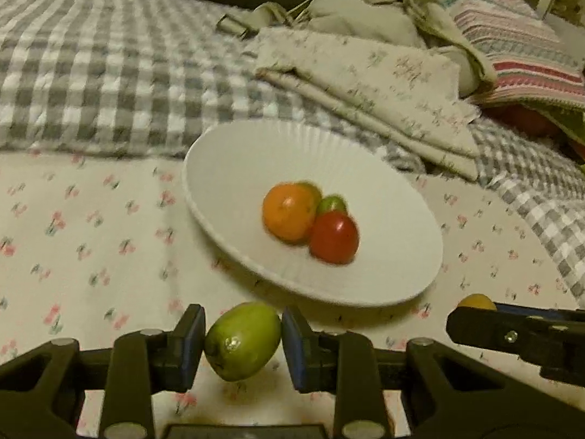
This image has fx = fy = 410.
In the frame, the red fruit at pixel (335, 232) relative to the green fruit at pixel (241, 340) is on the right.
The white ribbed plate at pixel (232, 166), compared to the red fruit at pixel (335, 232), appears on the left side in the image.
In terms of distance from the viewer, the green fruit at pixel (241, 340) is, compared with the white ribbed plate at pixel (232, 166), closer.
From the green fruit at pixel (241, 340), the spot where the orange fruit at pixel (290, 203) is lies, in the camera's frame, 1.3 inches right, 2.2 inches up and 5.6 inches forward.
the green fruit at pixel (241, 340) is the destination; in depth from the camera, the red fruit at pixel (335, 232) goes closer
The vertical direction in the picture that takes the green fruit at pixel (241, 340) to the red fruit at pixel (335, 232) is up.
